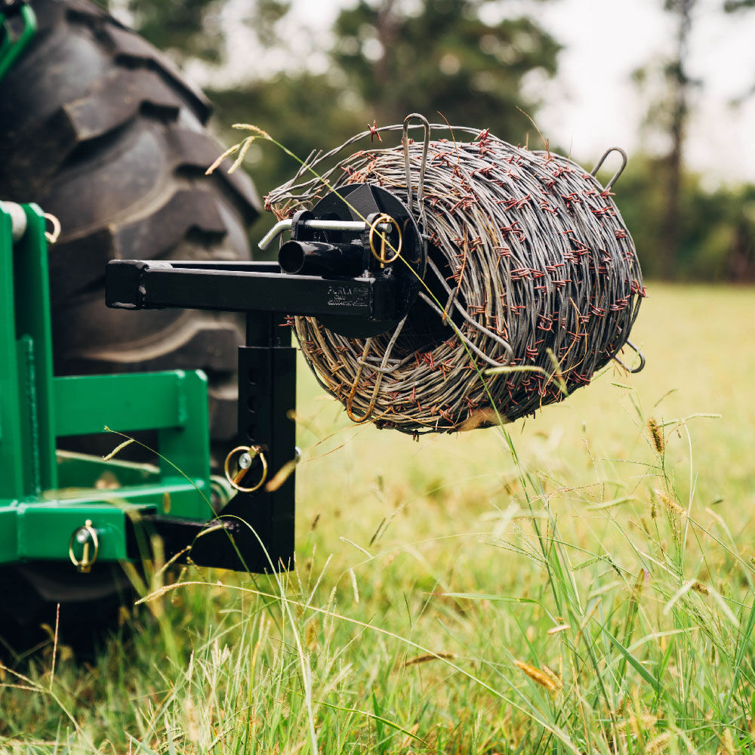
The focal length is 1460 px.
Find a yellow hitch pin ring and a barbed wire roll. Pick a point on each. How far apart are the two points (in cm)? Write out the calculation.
Yellow hitch pin ring: pixel (383, 239), depth ~ 151.6 cm
Barbed wire roll: pixel (481, 284), depth ~ 158.3 cm
Difference across the image ~ 11.5 cm
Depth difference = 158.3 - 151.6 = 6.7 cm
Distance = sqrt(difference across the image**2 + depth difference**2) = sqrt(11.5**2 + 6.7**2) = 13.3 cm
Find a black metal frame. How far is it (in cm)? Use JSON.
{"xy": [274, 353], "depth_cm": 170.0}
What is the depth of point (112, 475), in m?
2.128
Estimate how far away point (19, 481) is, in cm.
184.1
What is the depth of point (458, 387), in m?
1.596
